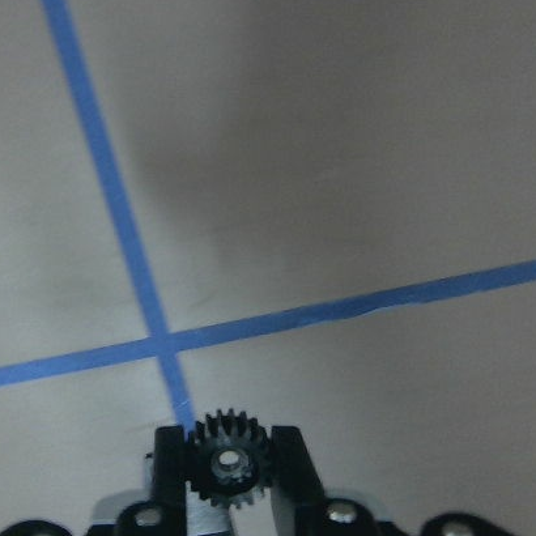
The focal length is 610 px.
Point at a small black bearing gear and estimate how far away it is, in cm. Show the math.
Position in the image: (230, 460)
Endpoints: (230, 411), (230, 505)
Apparent span = 505 - 411 = 94 px
Real span: about 2.2 cm
Distance from the camera = focal length * real span / apparent span = 610 * 2.2 / 94 = 14.3 cm
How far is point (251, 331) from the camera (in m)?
0.29
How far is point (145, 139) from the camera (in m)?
0.27
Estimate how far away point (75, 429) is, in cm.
30.9
